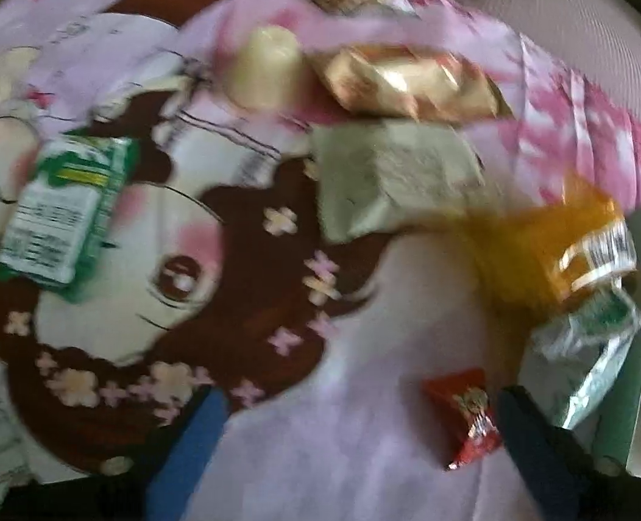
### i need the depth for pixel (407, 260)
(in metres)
It's 0.157 metres away.

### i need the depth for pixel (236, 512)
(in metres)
It's 0.113 metres away.

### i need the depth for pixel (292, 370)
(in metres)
It's 0.136 metres away.

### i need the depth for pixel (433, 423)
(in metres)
It's 0.135 metres away.

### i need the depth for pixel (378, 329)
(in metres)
It's 0.145 metres away.

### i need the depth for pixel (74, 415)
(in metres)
It's 0.115 metres away.

